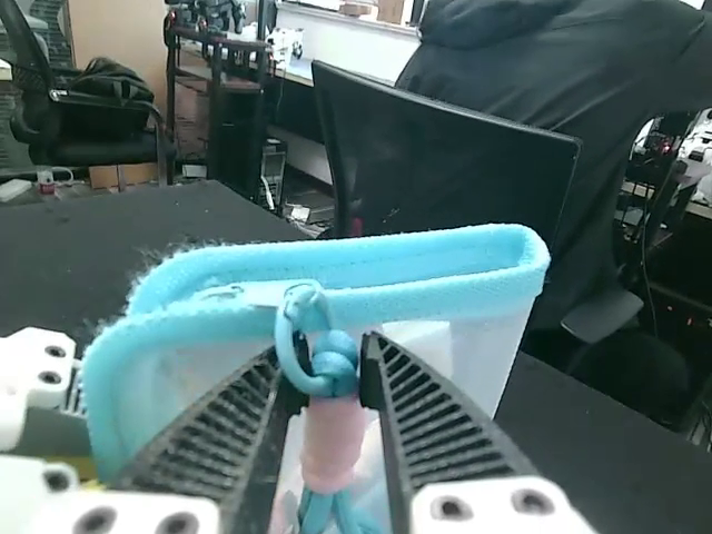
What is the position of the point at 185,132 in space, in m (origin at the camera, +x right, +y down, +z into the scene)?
(-0.700, -0.551, 2.142)

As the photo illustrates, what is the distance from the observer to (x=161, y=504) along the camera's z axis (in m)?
0.073

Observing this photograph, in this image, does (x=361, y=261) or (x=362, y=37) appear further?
(x=362, y=37)

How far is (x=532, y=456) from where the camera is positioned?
0.353 m

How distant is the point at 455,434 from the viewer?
0.093 m

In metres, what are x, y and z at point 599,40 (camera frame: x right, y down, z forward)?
(0.327, -0.292, 0.662)

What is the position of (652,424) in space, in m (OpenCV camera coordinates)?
(0.241, 0.129, 0.402)

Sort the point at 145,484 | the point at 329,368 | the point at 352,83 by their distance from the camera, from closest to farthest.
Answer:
the point at 145,484
the point at 329,368
the point at 352,83

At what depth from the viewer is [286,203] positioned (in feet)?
7.085

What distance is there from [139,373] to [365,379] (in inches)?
2.43

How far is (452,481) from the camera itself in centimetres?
8.3

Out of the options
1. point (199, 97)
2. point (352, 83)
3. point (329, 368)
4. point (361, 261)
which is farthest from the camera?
point (199, 97)

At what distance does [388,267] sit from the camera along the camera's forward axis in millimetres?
168

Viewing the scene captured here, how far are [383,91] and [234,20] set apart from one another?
1.564m

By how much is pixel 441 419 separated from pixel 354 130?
738mm

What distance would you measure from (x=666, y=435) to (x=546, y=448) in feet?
0.365

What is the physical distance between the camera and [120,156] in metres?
1.712

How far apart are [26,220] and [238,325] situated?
1.613ft

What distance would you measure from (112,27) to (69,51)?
187mm

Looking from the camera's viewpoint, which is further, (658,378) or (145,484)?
(658,378)

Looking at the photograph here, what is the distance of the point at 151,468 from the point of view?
0.084 m

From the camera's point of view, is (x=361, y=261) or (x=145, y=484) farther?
(x=361, y=261)

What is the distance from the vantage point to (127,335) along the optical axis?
0.131m
